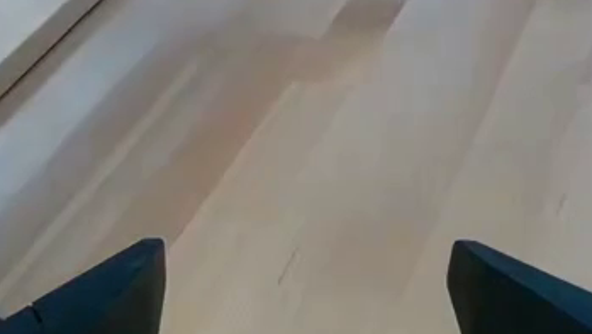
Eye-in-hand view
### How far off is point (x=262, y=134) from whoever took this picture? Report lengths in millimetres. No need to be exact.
390 millimeters from the camera.

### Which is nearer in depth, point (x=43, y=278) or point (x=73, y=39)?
It's point (x=43, y=278).

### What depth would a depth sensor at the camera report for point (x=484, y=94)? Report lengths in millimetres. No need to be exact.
381 millimeters, roughly.

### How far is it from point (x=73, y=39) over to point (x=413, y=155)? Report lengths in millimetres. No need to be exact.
Just about 339 millimeters.

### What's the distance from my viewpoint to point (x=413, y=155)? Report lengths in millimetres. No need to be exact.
Maybe 358 millimeters.

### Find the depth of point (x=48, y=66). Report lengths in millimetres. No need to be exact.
About 485 millimeters.

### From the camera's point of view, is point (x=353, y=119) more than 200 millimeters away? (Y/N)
Y

